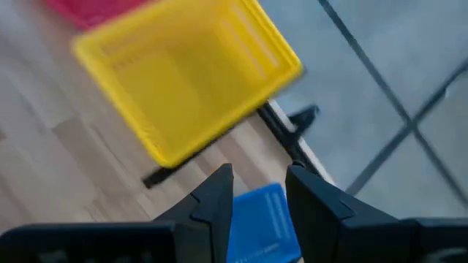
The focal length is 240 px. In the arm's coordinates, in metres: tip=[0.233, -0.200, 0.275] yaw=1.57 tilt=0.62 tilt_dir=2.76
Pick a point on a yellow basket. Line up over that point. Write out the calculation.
Yellow basket: at (183, 81)
Where the gripper would land: (195, 179)
Gap right in the image ~ -0.032 m
Gap up in the image ~ 0.101 m
Image right, in the arm's axes = (cos(yaw), sin(yaw)) = (cos(1.57), sin(1.57)) = (0.001, 1.000)
Image up, in the arm's axes = (-sin(yaw), cos(yaw)) = (-1.000, 0.001)
Move = gap right * image right + gap up * image up = -0.032 * (0.001, 1.000) + 0.101 * (-1.000, 0.001) = (-0.101, -0.032) m
New position = tip + move = (0.233, -0.200) + (-0.101, -0.032) = (0.132, -0.232) m
Length of the move = sqrt((-0.101)**2 + (-0.032)**2) = 0.106 m
Lined up already (within 0.02 m)? 0.106 >= 0.02, so no
